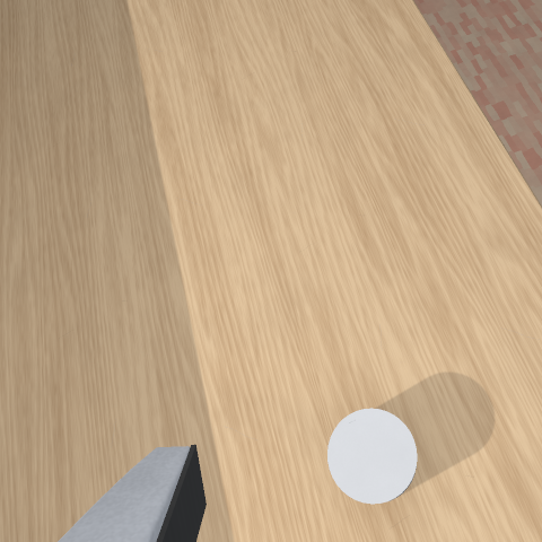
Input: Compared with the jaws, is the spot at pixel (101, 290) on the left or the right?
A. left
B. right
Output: A
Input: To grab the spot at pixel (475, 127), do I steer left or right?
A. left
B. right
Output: B
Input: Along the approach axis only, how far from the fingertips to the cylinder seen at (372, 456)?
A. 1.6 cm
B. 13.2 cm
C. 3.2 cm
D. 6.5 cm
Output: B
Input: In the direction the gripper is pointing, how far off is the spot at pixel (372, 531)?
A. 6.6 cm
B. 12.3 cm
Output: B
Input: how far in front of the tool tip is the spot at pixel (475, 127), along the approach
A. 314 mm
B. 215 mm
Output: A
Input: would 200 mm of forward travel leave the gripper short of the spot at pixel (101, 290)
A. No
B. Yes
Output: B
